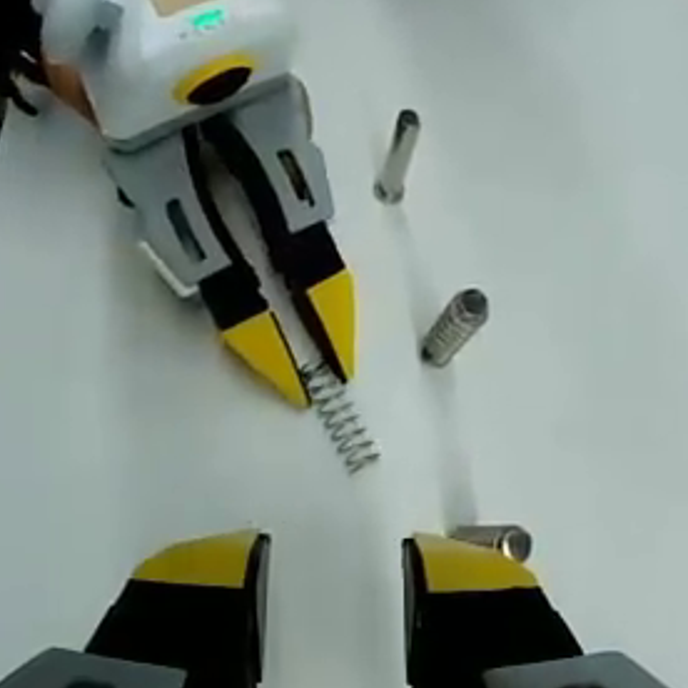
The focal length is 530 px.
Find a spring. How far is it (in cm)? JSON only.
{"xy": [330, 397], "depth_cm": 23.3}
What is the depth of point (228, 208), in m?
0.269
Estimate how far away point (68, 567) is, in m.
0.192
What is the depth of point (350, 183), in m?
0.282
